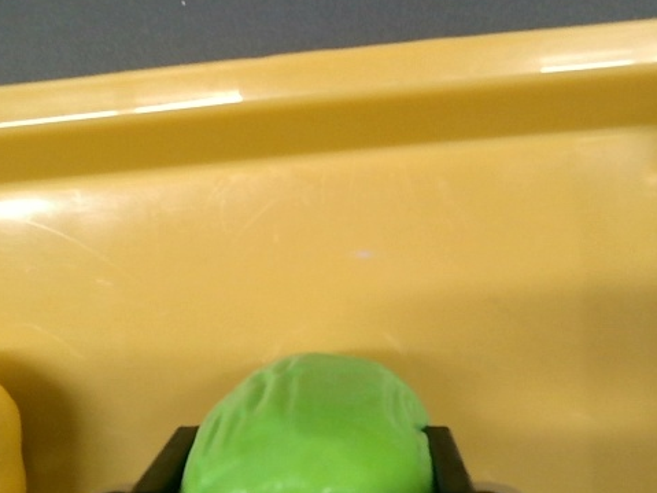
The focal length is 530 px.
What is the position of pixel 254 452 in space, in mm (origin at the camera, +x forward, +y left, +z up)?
(112, 16, -44)

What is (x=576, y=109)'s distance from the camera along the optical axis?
0.545ft

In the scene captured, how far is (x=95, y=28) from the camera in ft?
0.607

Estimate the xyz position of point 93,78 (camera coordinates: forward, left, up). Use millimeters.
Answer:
(157, 68, 49)

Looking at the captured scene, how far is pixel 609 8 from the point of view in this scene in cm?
17.4

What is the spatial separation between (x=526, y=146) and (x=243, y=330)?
0.112 metres

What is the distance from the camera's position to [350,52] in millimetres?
152

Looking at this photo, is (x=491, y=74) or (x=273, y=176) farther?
(x=273, y=176)

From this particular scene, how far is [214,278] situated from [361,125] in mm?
70

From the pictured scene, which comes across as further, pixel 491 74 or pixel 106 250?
pixel 106 250

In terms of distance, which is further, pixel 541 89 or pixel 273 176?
pixel 273 176

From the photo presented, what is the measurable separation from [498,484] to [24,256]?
0.597 feet

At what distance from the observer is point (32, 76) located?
0.612ft

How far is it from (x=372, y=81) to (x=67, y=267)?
12.1cm

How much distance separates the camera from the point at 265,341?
0.181 metres

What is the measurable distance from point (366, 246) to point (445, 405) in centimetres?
6.0

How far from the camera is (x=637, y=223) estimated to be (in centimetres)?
17.1

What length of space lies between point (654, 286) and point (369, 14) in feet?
0.427

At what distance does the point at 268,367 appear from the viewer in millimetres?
139

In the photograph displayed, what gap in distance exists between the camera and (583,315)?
0.568ft

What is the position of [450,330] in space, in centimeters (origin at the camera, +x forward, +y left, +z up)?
(17.6, -4.1, -2.8)
